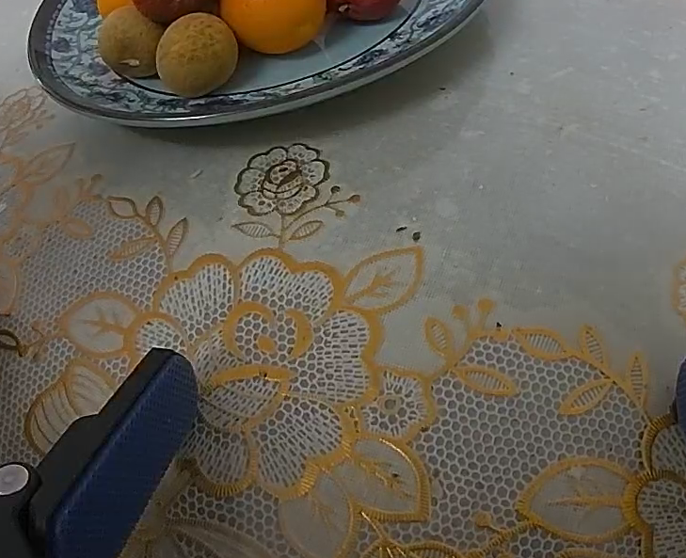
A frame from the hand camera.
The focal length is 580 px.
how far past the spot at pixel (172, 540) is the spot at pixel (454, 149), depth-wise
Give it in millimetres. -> 44 millimetres
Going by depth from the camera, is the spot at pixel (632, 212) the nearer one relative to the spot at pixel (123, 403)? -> no
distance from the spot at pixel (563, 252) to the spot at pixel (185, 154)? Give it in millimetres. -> 107 millimetres
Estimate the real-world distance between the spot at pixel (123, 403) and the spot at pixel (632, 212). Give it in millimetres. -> 124 millimetres
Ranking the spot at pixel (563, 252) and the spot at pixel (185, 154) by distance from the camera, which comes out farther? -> the spot at pixel (185, 154)
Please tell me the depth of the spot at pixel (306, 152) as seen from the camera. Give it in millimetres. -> 156 millimetres
